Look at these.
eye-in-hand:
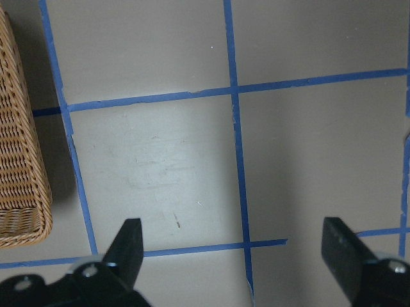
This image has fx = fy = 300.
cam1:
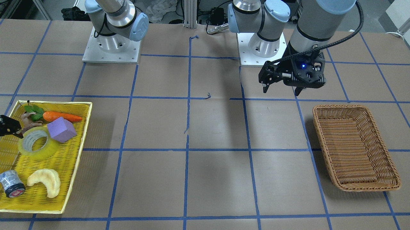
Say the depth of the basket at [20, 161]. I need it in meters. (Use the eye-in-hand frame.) 0.418 metres
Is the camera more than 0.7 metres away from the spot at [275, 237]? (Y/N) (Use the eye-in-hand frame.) N
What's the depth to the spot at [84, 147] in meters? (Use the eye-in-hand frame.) 0.432 metres
